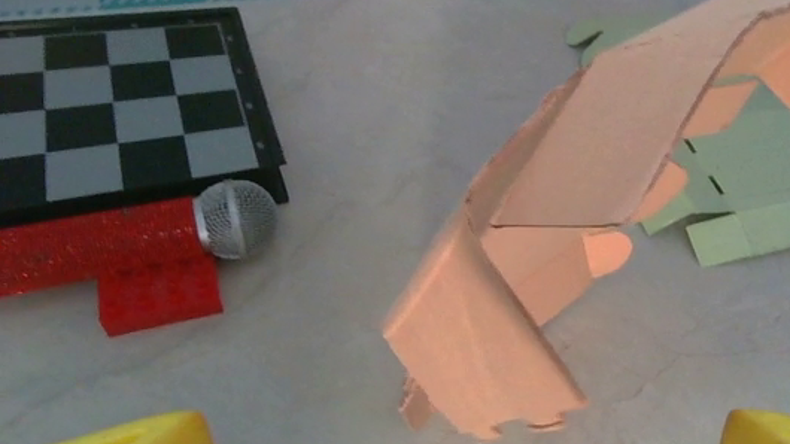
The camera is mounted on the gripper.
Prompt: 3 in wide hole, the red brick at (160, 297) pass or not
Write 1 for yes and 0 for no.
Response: 1

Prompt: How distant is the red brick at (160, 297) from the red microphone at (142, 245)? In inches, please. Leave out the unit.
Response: 1.3

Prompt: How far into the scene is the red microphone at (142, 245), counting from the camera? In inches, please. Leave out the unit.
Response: 13.3

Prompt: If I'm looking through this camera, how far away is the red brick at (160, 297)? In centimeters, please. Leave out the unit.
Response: 33.6

